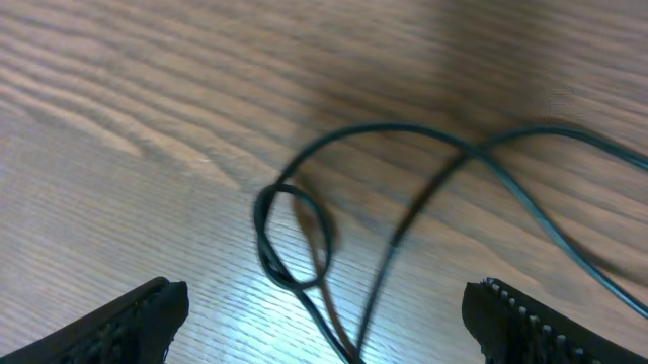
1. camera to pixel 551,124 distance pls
Around 157 mm
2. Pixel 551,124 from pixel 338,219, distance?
Around 113 mm
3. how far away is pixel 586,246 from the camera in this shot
Around 156 mm
